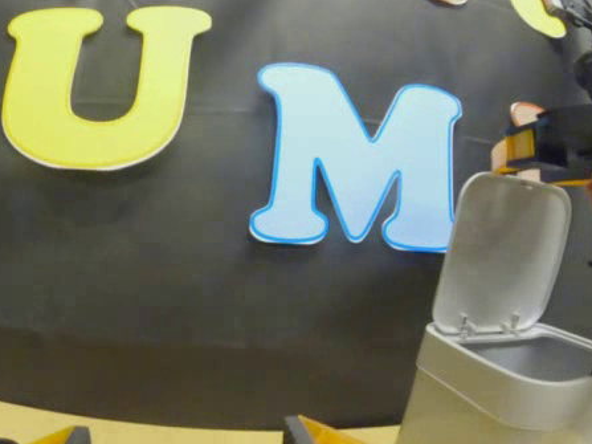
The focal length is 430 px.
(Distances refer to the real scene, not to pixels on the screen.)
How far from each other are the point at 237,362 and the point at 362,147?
463 millimetres

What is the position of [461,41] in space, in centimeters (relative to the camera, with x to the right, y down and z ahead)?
(39.0, -43.9, 81.1)

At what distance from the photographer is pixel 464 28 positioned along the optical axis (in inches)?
32.14

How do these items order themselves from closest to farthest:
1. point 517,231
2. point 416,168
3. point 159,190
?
1. point 517,231
2. point 159,190
3. point 416,168

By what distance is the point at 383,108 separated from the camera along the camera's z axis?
0.75 meters

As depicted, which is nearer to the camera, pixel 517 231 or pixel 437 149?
pixel 517 231

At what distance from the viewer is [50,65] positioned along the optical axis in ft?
1.86

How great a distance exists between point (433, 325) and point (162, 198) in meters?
0.44

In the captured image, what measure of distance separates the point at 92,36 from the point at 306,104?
0.39 meters

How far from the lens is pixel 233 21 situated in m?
0.67

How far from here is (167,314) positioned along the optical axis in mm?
634

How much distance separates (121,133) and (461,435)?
64.6 centimetres

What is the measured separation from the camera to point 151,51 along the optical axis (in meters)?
0.62

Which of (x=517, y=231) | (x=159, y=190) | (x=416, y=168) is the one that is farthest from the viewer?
(x=416, y=168)

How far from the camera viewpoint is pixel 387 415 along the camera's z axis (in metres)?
0.76

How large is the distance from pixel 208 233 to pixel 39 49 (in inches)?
18.08

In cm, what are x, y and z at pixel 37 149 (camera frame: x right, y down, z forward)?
(-39.5, -13.9, 56.5)

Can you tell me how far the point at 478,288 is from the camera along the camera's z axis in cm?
49.9

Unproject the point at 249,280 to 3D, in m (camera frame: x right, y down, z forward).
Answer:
(-0.073, 0.106, 0.672)

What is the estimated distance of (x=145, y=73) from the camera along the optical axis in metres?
0.62

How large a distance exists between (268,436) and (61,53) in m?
0.83

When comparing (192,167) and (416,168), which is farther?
(416,168)

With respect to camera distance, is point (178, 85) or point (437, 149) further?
point (437, 149)
